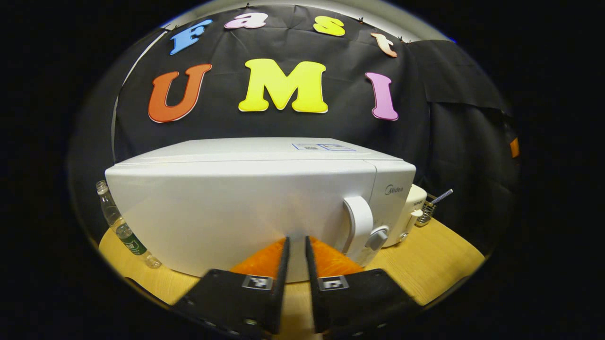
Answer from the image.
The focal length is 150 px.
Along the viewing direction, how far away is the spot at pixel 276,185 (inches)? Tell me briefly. The depth of the spot at pixel 276,185 is 4.4 in.
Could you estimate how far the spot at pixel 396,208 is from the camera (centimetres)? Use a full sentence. The spot at pixel 396,208 lies at roughly 15.6 cm from the camera.
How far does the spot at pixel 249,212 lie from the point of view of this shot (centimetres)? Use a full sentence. In this image, the depth of the spot at pixel 249,212 is roughly 11.2 cm.
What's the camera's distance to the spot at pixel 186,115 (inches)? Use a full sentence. The range from the camera to the spot at pixel 186,115 is 15.5 in.
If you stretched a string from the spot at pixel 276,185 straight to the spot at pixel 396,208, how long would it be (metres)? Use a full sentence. The segment joining the spot at pixel 276,185 and the spot at pixel 396,208 has a length of 0.151 m.
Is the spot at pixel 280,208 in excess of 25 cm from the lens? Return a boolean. False
